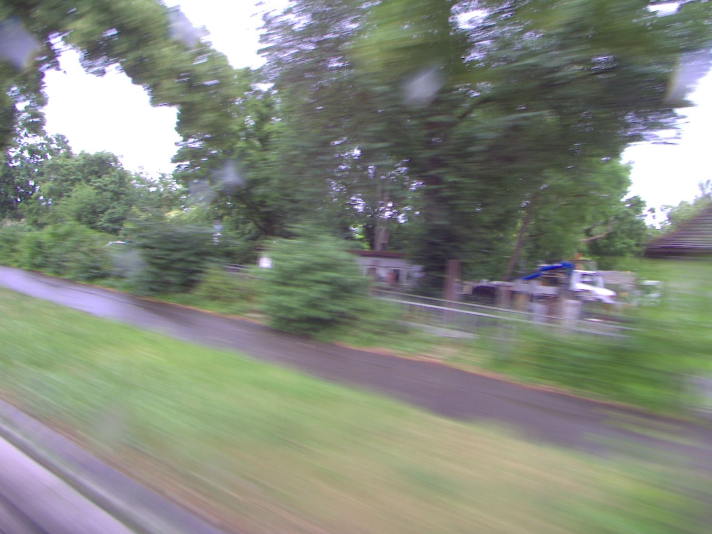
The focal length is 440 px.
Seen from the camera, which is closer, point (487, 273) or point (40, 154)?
point (487, 273)

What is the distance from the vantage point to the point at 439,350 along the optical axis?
24.5 feet

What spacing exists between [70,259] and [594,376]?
13.9m

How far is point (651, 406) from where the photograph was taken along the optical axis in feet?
18.0

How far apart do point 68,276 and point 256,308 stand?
8.49 metres

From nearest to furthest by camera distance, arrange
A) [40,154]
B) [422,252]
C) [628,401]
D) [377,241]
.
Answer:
[628,401], [422,252], [377,241], [40,154]

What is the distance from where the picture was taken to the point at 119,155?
44.5 m

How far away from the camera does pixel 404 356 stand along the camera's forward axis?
23.2 ft

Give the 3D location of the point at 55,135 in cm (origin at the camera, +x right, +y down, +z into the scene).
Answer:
(-3759, -1585, 5584)

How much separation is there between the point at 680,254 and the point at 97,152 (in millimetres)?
47931

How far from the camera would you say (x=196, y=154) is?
22479mm

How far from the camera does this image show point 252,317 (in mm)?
9320

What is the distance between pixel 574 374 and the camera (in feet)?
20.9

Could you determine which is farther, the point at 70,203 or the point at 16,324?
the point at 70,203

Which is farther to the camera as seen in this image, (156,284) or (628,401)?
(156,284)

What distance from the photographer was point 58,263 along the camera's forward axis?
1339 centimetres

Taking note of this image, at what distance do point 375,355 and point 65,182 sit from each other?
46213mm

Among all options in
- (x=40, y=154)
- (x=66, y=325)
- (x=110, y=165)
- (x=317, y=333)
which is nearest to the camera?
(x=66, y=325)

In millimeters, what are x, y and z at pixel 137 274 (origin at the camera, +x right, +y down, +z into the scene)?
(-5450, 197, 11019)

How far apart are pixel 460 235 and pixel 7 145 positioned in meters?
16.1

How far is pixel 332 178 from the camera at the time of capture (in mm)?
11156

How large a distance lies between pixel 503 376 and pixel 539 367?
0.57 m

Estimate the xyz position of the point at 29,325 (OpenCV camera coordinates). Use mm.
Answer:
(-4415, 757, 5968)
